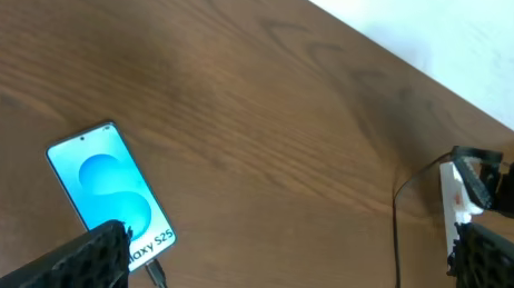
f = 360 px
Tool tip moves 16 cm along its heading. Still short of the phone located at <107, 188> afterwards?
Yes
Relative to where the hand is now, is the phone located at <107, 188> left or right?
Left
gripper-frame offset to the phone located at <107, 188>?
18.2 cm to the left / 15.1 cm down / 21.8 cm forward
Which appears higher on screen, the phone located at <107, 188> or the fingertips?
The phone located at <107, 188>
